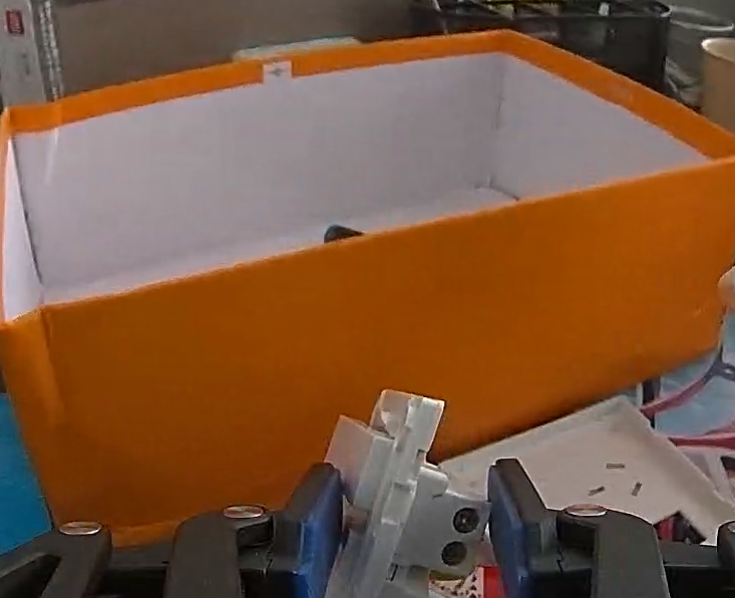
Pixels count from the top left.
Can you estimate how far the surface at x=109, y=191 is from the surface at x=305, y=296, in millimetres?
Best guess: 201 millimetres.

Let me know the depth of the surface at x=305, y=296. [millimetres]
210 millimetres or so.

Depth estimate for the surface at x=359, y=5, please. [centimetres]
About 53.1 centimetres from the camera.

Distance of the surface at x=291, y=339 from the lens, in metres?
0.216 metres.

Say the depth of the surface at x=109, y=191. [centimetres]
It's about 36.6 centimetres away.

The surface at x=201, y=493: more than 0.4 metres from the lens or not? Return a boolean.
False

